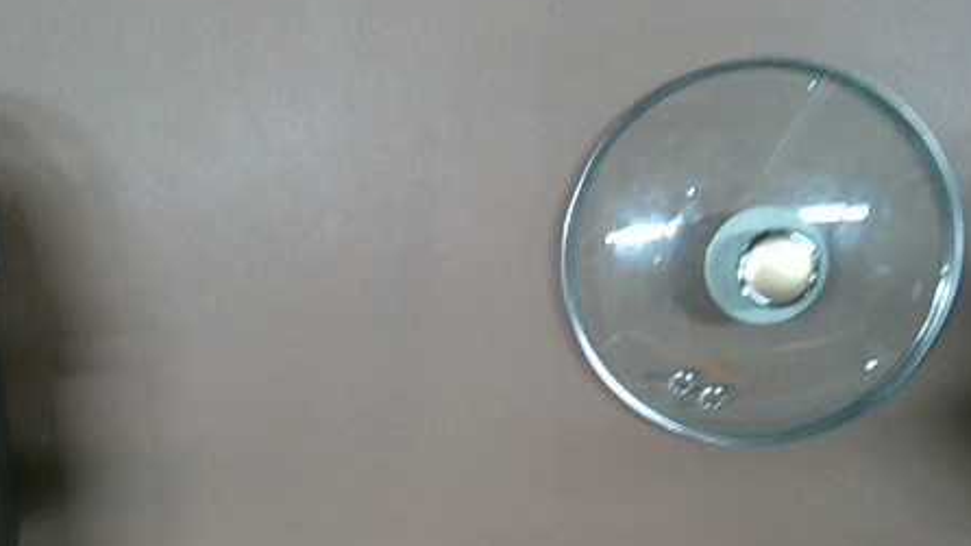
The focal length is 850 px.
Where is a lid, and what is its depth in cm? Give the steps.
Pixel: (763, 229)
Endpoints: (562, 251), (961, 251)
Span in the image = 961 - 562 = 399 px
Real span ~ 24.2 cm
Distance from the camera = focal length * real span / span in the image = 850 * 24.2 / 399 = 51.6 cm
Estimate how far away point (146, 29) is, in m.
0.55
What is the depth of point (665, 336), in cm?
54.6
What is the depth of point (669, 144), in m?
0.52
